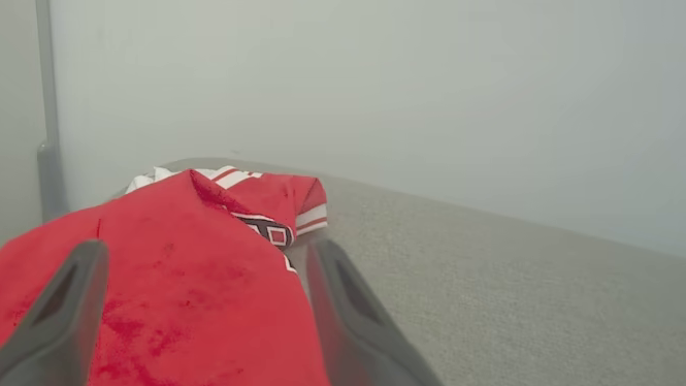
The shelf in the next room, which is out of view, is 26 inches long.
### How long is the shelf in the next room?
The shelf in the next room is 26 inches long.

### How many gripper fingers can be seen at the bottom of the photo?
Two gripper fingers can be seen.

### What distance separates the spot at x=186, y=349 from the camera? Use centimetres.
Maybe 24.2 centimetres.

### Which object has the greater depth, the spot at x=583, y=4 or the spot at x=584, y=335?
The spot at x=583, y=4 is further.

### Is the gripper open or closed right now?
The gripper is open, with a gap between its fingers.

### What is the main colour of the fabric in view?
The fabric is mainly red.

